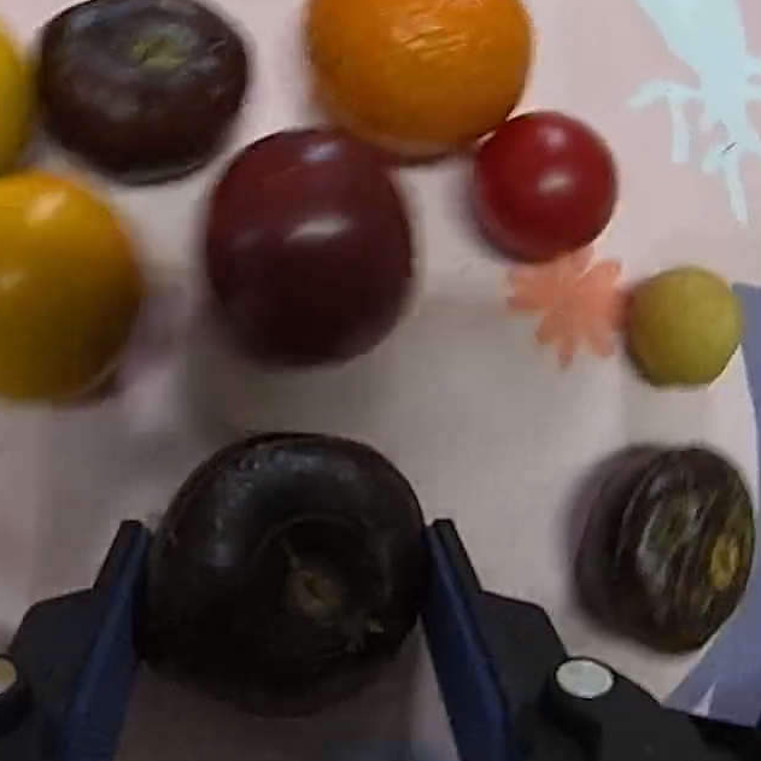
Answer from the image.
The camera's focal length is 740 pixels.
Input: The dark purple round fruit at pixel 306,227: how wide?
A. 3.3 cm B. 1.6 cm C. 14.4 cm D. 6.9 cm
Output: A
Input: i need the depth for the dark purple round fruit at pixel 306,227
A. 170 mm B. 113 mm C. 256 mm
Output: B
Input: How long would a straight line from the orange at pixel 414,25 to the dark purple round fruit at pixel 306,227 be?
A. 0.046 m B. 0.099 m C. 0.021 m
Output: A
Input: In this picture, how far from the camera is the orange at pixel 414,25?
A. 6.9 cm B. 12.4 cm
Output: B
